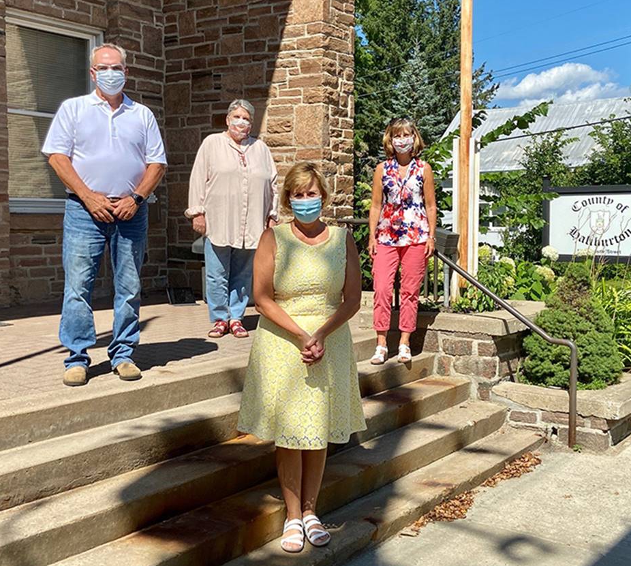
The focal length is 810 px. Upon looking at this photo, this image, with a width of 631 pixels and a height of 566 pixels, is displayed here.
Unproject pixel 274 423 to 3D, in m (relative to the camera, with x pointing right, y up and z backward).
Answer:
(-0.18, -0.64, -3.67)

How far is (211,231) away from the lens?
6.15 m

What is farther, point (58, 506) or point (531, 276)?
point (531, 276)

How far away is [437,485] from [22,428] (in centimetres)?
244

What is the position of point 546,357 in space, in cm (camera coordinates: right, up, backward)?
(185, -60, -651)

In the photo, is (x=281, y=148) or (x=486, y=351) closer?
(x=486, y=351)

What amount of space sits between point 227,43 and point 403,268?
455 cm

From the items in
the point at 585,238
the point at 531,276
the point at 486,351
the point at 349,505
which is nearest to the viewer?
the point at 349,505

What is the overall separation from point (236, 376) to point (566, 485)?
227cm

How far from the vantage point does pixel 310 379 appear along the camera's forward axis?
3.66m

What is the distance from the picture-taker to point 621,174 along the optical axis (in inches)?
897

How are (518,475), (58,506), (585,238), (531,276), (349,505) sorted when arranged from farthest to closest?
(585,238), (531,276), (518,475), (349,505), (58,506)

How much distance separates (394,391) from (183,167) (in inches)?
185

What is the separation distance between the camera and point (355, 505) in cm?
448

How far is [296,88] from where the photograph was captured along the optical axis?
28.7ft

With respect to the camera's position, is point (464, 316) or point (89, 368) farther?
point (464, 316)

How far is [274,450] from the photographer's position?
4.39m

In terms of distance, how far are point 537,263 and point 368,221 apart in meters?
4.62

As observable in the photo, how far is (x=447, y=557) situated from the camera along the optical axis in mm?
4043

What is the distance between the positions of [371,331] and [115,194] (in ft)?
9.03

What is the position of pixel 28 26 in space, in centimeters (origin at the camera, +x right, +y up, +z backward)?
(-290, 260, -824)

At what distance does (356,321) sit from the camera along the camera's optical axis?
7.45 metres

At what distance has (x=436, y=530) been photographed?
14.4ft
